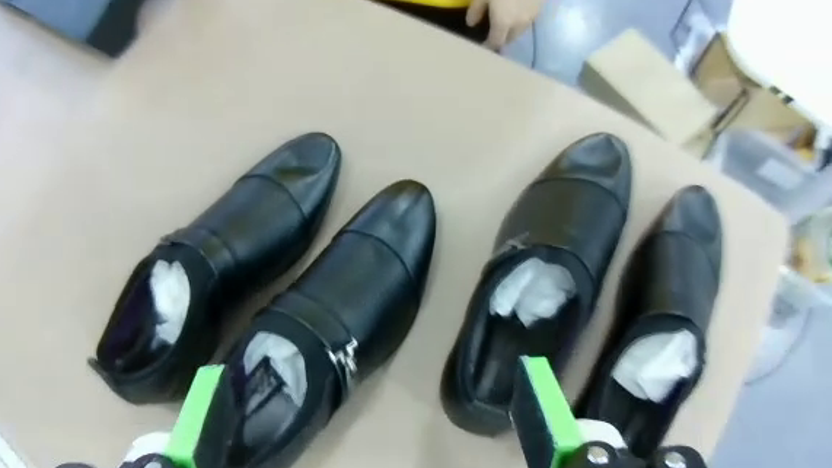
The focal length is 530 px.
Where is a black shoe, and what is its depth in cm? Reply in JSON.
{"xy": [257, 231], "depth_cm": 39.9}
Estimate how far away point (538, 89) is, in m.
0.480
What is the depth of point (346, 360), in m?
0.337
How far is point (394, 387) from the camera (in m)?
0.403
